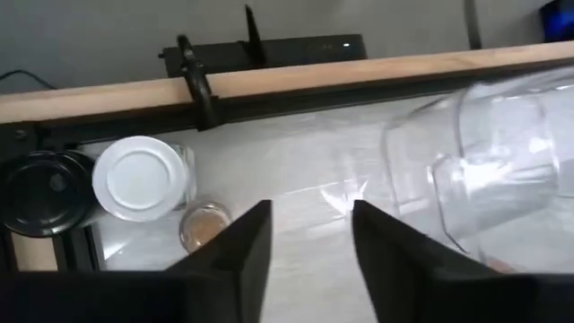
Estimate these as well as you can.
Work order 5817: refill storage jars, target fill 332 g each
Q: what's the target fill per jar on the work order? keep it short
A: 332 g
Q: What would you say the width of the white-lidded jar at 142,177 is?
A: The estimated width of the white-lidded jar at 142,177 is 4.4 cm.
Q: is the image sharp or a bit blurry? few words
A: a bit blurry
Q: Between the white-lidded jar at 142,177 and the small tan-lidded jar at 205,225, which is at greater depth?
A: Comparing how far the white-lidded jar at 142,177 and the small tan-lidded jar at 205,225 are from the camera, the farther is the small tan-lidded jar.
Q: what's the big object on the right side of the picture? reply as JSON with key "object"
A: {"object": "clear transparent container"}
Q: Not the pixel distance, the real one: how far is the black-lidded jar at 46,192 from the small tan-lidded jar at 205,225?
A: Taking depth into account, the black-lidded jar at 46,192 and the small tan-lidded jar at 205,225 are 11.9 cm apart.
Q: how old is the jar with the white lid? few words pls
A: can't tell from a photo
